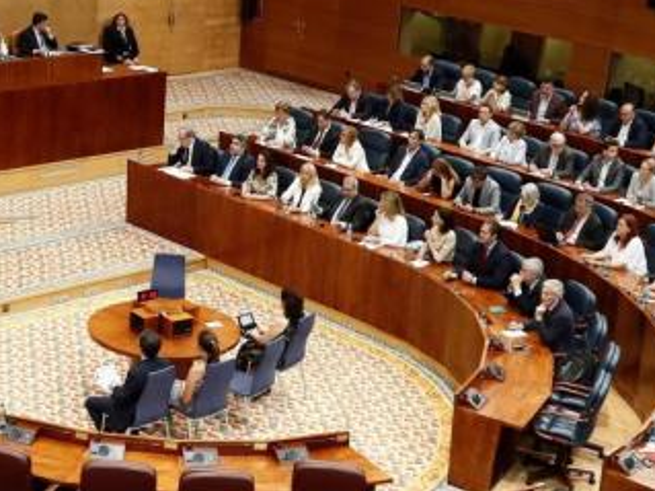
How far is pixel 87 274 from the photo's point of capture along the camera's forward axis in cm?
1536

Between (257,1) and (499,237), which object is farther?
(257,1)

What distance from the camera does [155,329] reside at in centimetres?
1274

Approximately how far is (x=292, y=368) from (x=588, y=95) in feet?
23.9

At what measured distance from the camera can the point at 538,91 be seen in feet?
63.2

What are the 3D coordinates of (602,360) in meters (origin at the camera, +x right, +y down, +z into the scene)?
(2.20, 0.94, 11.80)

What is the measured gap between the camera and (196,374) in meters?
11.7

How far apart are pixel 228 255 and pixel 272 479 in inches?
256

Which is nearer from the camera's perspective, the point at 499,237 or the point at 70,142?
the point at 499,237

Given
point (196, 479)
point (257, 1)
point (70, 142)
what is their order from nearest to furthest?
point (196, 479) < point (70, 142) < point (257, 1)

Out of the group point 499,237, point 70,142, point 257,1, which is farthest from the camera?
point 257,1

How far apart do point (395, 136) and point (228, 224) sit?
8.73 feet

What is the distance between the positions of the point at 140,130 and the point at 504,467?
32.1ft

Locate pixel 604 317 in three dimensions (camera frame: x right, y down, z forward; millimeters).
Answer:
(2470, 661, 13170)

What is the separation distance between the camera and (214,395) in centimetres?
1206

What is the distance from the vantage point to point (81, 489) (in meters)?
8.99

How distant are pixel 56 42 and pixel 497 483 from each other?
38.5 feet

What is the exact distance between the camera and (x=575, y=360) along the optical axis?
41.0 ft

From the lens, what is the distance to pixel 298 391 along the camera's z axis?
13.2 metres

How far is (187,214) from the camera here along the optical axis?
53.4 feet

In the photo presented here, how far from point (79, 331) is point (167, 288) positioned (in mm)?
1162

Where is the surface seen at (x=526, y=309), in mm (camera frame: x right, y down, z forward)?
(1792, 591, 13242)
